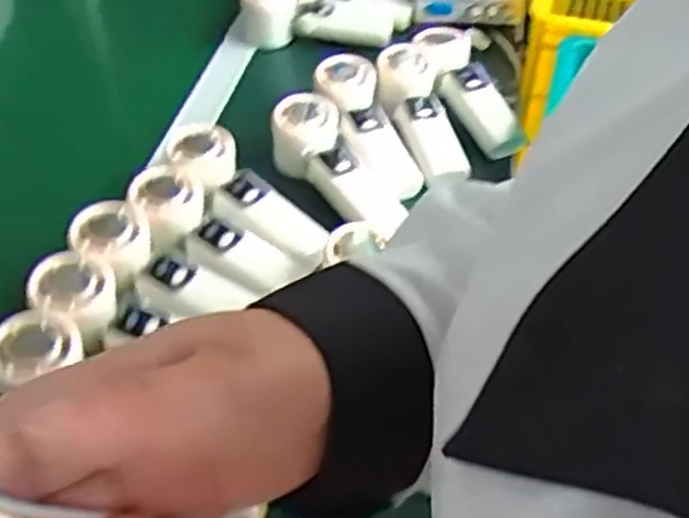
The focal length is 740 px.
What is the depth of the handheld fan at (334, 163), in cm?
66.8
